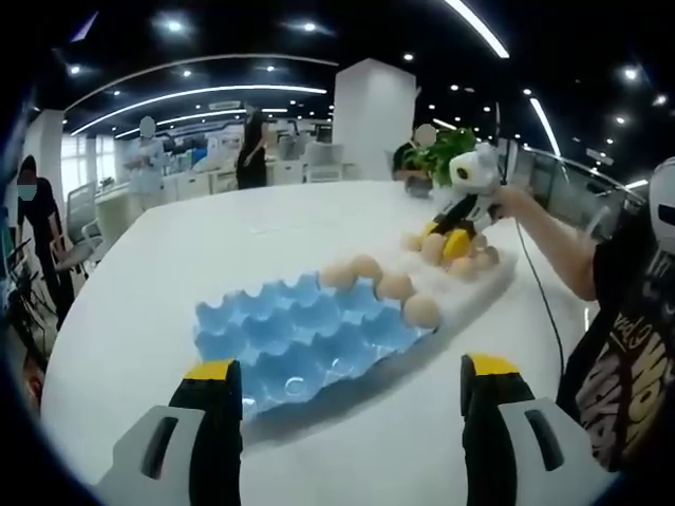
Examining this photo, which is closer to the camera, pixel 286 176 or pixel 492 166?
pixel 492 166

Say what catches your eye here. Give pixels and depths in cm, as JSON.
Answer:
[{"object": "blue egg tray", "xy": [296, 339], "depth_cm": 16.8}, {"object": "large white round table", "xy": [158, 273], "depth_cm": 30.8}, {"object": "white tray", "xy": [483, 283], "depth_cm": 26.3}, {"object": "potted plant", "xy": [439, 147], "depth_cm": 73.2}]

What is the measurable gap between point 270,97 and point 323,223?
4.619m

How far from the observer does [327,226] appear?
1.737 feet

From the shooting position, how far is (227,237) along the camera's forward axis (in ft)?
1.498

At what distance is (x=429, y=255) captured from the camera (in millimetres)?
298

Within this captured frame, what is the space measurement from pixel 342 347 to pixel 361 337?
0.060ft

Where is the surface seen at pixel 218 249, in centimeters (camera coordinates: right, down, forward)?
(-23.5, -0.7, 39.8)

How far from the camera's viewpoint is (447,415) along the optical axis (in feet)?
0.437

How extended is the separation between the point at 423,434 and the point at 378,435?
0.035m

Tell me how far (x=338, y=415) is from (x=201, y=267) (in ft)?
1.047

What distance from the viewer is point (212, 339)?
6.70 inches

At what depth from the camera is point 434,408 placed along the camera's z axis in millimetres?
142

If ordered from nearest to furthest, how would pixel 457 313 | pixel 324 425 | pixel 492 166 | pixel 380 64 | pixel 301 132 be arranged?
1. pixel 324 425
2. pixel 457 313
3. pixel 492 166
4. pixel 380 64
5. pixel 301 132

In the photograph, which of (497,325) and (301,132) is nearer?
(497,325)

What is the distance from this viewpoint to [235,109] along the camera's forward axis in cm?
361.9

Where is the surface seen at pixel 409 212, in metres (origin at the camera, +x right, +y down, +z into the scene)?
(0.229, -0.129, 0.685)

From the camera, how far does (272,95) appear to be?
3.645m
